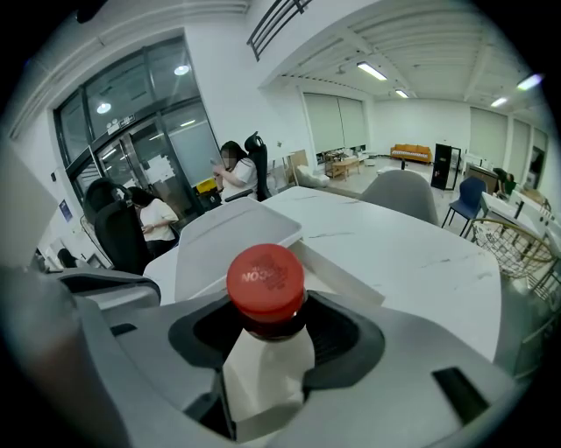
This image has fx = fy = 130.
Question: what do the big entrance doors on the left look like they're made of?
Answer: They look like glass panels set in dark frames.

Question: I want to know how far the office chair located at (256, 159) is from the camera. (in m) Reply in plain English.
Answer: It's roughly 1.19 m from the lens.

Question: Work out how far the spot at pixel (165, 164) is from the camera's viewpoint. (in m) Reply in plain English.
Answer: Looks like 2.00 m.

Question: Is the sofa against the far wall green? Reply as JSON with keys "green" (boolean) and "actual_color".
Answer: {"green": false, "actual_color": "orange"}

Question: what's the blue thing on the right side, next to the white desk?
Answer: It's a blue chair.

